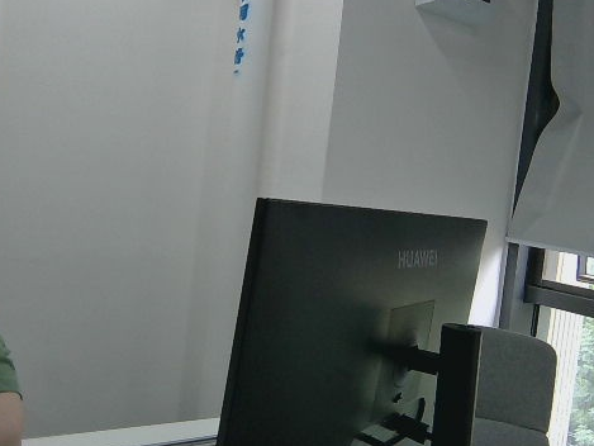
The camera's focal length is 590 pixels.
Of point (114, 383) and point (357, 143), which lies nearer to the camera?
point (357, 143)
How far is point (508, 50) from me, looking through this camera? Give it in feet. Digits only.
7.4
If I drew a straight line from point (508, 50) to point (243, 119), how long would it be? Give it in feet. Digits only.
3.5
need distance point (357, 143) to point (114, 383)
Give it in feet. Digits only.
4.4
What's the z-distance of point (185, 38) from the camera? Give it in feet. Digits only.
7.6
